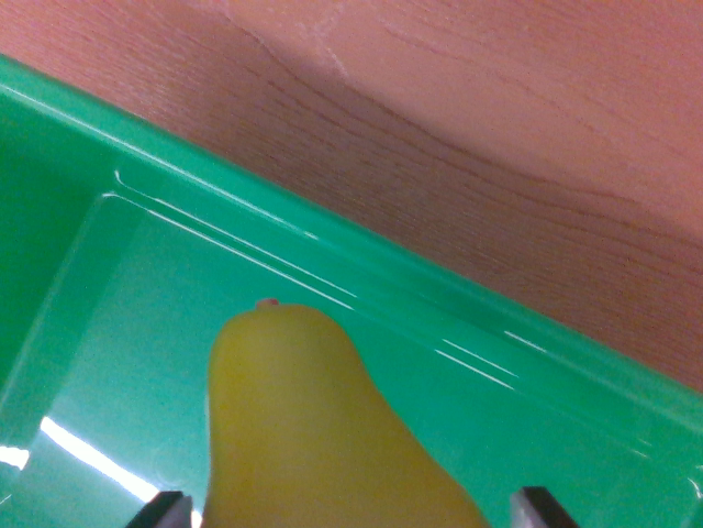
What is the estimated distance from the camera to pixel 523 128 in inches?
13.57

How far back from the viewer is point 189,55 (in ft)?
1.155

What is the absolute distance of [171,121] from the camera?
0.353m

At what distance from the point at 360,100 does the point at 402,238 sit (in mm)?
74

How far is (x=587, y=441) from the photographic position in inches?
13.59

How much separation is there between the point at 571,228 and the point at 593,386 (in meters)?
0.137

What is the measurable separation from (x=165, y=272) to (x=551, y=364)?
0.210m

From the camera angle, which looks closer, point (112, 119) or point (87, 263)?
point (112, 119)

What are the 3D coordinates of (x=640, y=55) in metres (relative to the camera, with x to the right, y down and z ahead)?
(0.143, -0.109, 0.341)

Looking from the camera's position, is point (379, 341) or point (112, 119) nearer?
point (112, 119)

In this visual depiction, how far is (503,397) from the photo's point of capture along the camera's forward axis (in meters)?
0.347

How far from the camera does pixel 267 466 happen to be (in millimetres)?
120

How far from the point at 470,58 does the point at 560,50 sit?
45 mm

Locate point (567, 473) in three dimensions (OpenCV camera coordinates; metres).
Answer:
(0.108, 0.103, 0.346)

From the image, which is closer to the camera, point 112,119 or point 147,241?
point 112,119

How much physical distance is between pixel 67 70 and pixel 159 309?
134mm

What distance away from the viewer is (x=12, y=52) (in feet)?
1.169

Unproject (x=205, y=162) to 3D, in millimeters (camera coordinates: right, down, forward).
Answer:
(-50, -36, 223)

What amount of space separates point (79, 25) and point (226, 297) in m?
0.162

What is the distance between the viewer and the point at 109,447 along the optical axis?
1.161ft

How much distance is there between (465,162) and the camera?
347 mm
